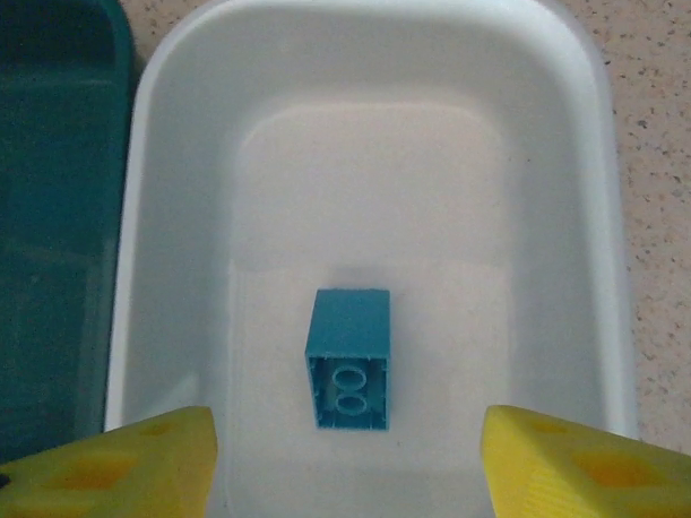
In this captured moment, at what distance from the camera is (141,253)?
15.2 cm

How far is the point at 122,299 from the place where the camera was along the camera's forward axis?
146 millimetres

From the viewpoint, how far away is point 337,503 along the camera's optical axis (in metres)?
0.191

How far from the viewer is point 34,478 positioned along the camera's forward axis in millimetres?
62

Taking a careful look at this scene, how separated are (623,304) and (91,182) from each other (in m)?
0.237

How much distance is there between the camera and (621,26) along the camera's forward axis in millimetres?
215

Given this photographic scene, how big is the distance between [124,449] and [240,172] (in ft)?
0.522

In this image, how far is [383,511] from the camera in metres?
0.189

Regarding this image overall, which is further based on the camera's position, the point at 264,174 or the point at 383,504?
the point at 264,174

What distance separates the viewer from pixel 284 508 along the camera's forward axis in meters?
0.193

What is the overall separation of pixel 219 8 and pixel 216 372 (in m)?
0.148

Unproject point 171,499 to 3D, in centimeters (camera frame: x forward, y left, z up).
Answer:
(7.1, 2.8, -3.9)

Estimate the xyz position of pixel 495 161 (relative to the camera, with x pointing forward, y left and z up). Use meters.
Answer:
(0.202, -0.068, 0.044)

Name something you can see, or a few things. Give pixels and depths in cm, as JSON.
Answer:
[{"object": "blue brick", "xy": [350, 359], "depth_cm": 16.9}]

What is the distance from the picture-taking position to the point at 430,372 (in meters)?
0.195

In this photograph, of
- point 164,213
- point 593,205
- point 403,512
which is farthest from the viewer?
point 403,512

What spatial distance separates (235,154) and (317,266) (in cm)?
6.6

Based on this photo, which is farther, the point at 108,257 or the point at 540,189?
the point at 540,189
